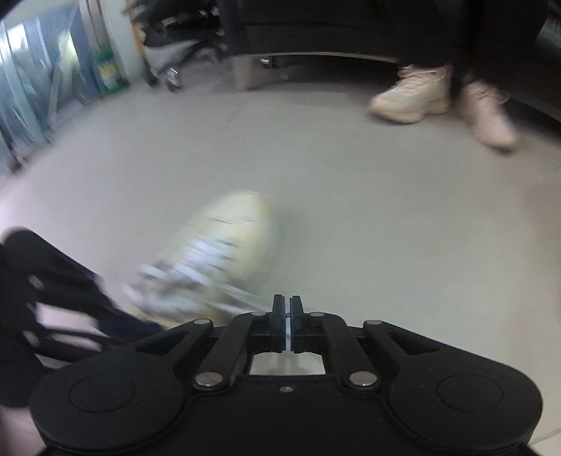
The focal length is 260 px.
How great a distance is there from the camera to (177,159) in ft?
1.389

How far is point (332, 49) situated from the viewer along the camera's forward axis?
0.495 meters

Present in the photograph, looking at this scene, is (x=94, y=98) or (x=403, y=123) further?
(x=94, y=98)

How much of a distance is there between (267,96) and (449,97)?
0.476 m

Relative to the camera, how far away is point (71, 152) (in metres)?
0.644

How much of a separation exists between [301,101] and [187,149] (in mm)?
285

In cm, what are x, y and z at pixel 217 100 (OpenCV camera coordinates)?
(-18.9, -39.4, 63.4)

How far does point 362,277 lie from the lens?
0.232 meters

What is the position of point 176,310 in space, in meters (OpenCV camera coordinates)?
(-0.085, 0.054, 0.185)

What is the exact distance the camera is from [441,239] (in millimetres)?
248

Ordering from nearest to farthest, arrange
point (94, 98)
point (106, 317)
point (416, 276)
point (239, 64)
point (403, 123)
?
1. point (106, 317)
2. point (416, 276)
3. point (403, 123)
4. point (239, 64)
5. point (94, 98)

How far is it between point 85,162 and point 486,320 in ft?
2.828

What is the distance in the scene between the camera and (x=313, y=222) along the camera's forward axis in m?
0.283

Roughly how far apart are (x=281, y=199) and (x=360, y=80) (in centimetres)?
58.1

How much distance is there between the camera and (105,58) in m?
0.960

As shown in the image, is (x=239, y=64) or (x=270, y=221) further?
(x=239, y=64)

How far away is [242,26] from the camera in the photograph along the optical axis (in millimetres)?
483
